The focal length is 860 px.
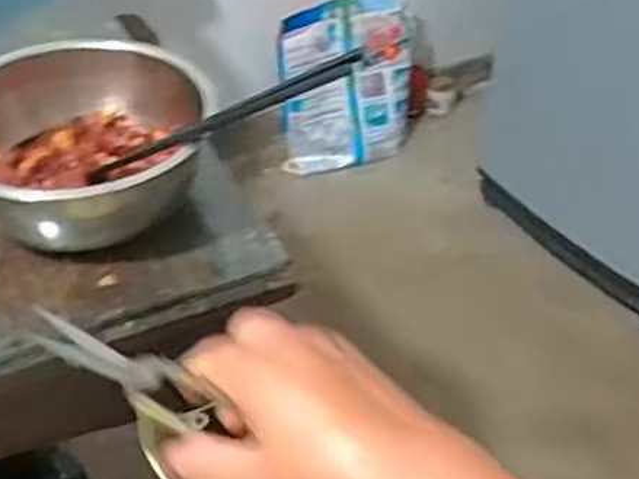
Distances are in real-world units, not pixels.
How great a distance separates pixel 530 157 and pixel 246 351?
1.939m

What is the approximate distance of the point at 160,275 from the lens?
0.580 metres

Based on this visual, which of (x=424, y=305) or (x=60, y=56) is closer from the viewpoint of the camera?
(x=60, y=56)

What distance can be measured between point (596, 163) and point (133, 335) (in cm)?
174.6

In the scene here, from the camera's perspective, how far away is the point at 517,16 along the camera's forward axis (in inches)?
84.43

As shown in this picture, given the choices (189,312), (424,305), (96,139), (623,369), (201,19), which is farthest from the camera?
(424,305)

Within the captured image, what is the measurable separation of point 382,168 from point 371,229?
0.157 m

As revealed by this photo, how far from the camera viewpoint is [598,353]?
1.649 metres

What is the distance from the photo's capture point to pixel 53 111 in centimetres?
62.3

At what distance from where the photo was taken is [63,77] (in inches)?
24.36

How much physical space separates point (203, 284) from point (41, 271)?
4.44 inches

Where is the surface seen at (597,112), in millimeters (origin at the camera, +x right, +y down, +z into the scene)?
(653, -298, 2034)

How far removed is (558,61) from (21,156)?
171.1cm

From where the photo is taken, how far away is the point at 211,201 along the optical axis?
2.186ft

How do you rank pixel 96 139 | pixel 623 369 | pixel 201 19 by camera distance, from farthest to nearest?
pixel 201 19
pixel 623 369
pixel 96 139

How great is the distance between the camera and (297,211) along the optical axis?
2279 mm

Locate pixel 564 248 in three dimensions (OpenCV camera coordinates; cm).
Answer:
(48.6, 1.7, 172.9)

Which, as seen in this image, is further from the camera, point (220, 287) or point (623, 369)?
point (623, 369)

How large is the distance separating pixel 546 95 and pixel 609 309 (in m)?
0.687

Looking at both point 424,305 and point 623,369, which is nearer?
point 623,369

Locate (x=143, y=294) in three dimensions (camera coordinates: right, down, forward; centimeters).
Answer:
(-11.7, 3.7, 56.7)

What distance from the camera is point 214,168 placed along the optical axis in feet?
2.182

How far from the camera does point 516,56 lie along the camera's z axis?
2.175 metres
